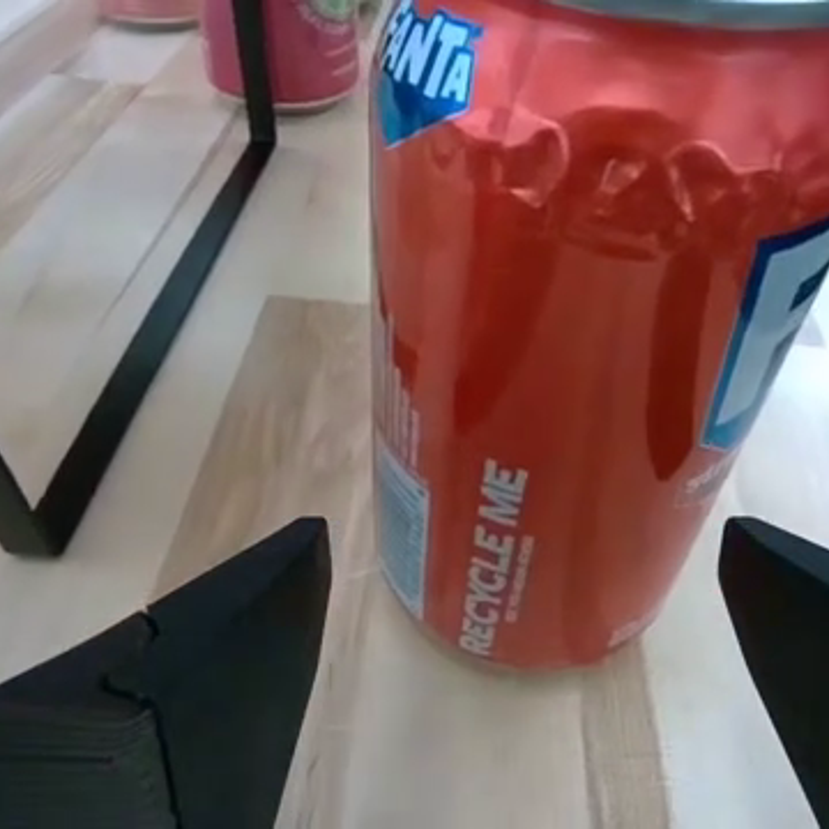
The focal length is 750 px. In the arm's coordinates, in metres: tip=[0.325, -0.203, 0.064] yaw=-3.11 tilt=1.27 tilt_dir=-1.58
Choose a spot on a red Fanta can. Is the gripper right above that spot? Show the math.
Red Fanta can: at (611, 323)
Spot straight below the gripper: (525, 549)
Gap right in the image ≈ 0.002 m
Gap up in the image ≈ 0.001 m
Image right, in the arm's axes = (cos(yaw), sin(yaw)) = (cos(-3.11), sin(-3.11)) = (-1.000, -0.032)
Image up, in the arm's axes = (-sin(yaw), cos(yaw)) = (0.032, -1.000)
Move = gap right × image right + gap up × image up = 0.002 × (-1.000, -0.032) + 0.001 × (0.032, -1.000) = (-0.002, -0.001) m
Goal = tip + move = (0.325, -0.203) + (-0.002, -0.001) = (0.323, -0.204) m
Distance to move = √((-0.002)² + (-0.001)²) = 0.002 m
Lined up (within 0.02 m)? 0.002 < 0.02, so yes
